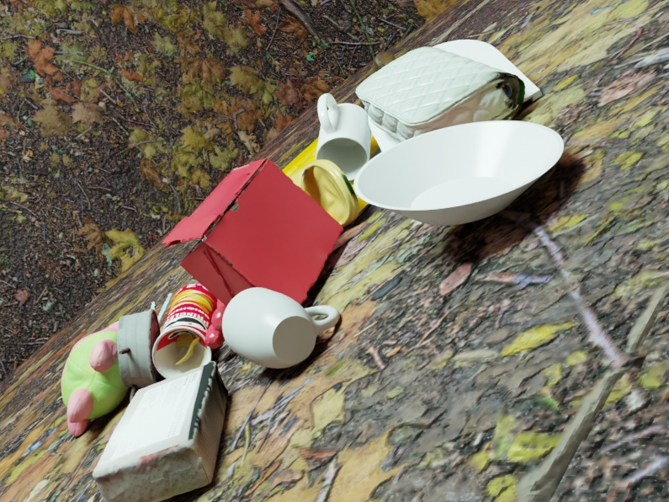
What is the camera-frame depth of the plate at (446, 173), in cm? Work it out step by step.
Opposite edges: (358, 195), (563, 144)
Real size parallel to the image plane ~ 18.4 cm
Apparent size = sqrt((563 - 358)**2 + (195 - 144)**2) = 211 px
Focal length ~ 770 px
Distance = focal length * real size / apparent size = 770 * 18.4 / 211 = 67.1 cm
